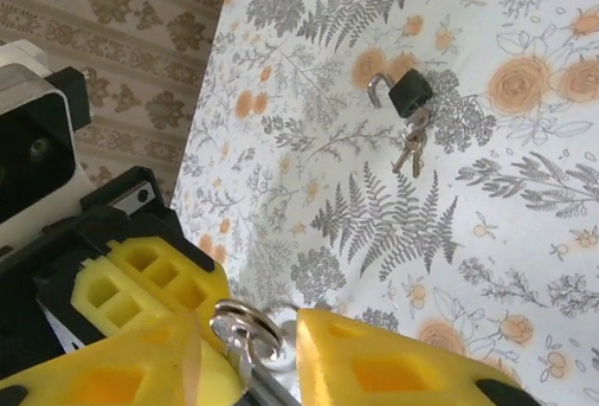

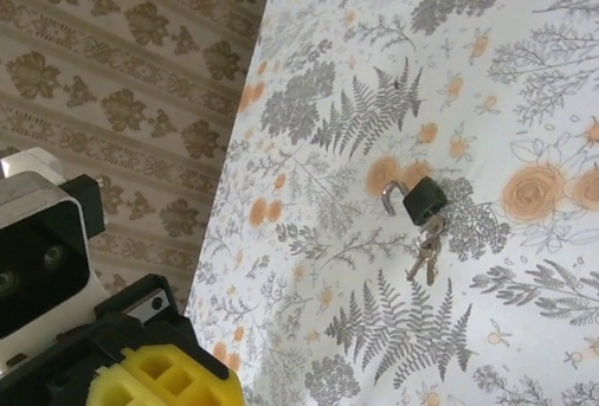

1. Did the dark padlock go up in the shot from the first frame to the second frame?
No
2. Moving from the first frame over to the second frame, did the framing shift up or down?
Up
